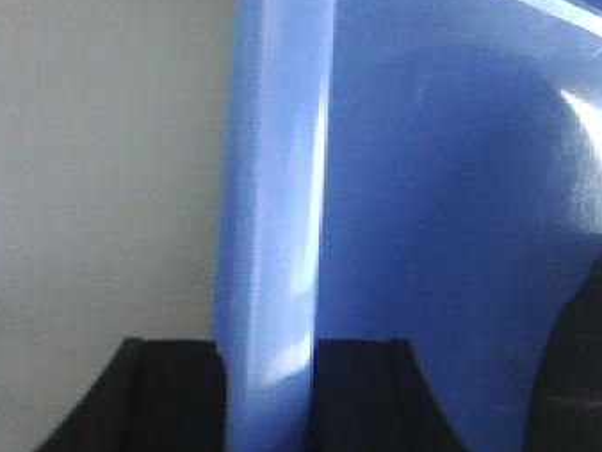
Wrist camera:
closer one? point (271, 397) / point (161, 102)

point (271, 397)

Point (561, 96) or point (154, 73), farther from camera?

point (154, 73)

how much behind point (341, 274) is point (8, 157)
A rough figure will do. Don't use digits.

ninety-two centimetres

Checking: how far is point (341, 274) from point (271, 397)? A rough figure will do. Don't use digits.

eleven centimetres

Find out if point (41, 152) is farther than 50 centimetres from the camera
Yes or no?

yes

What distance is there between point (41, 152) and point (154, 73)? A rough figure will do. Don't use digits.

twenty-one centimetres

